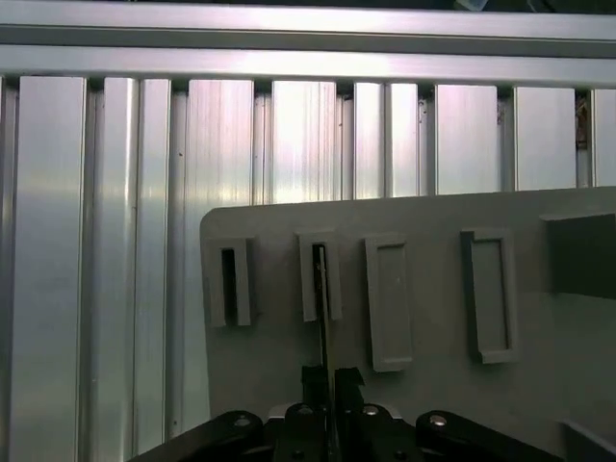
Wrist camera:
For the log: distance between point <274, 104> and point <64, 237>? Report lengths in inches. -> Best guess: 4.6 in.
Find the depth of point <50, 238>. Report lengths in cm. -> Roughly 17.8 cm.
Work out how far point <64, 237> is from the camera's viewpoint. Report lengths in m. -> That's 0.178 m.
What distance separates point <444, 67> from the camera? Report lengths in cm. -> It's roughly 18.6 cm from the lens.
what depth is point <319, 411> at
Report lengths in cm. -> Point <319, 411> sits about 11.7 cm away.
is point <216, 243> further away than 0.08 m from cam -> Yes.
